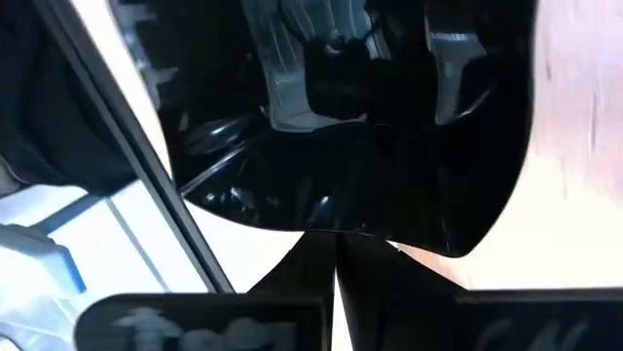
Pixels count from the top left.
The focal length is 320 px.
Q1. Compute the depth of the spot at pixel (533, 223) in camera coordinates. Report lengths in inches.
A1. 4.9 in

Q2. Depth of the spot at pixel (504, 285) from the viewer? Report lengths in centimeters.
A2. 14.7 cm

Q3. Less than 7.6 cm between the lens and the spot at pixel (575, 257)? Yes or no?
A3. no

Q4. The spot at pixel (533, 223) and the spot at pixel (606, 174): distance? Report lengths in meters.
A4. 0.030 m

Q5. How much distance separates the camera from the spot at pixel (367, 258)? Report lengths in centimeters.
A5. 7.1 cm

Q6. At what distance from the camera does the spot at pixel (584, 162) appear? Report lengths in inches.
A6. 4.2 in

